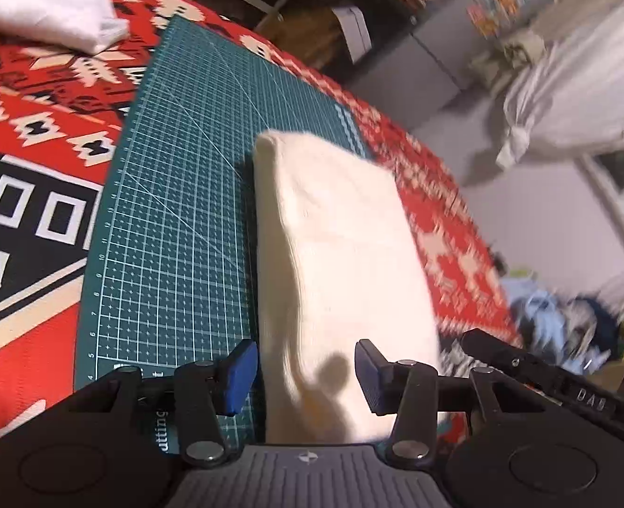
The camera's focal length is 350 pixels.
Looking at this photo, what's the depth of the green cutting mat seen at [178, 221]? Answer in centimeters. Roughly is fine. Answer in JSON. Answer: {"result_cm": 20}
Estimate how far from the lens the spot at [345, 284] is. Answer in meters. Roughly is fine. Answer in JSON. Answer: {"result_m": 0.20}
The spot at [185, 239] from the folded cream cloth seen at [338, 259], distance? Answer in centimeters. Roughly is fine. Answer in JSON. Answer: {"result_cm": 9}
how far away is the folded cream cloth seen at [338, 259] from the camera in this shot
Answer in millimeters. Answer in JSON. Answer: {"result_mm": 209}
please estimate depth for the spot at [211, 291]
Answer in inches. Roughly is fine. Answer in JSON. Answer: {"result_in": 7}
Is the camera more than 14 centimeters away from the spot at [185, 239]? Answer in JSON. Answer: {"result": true}
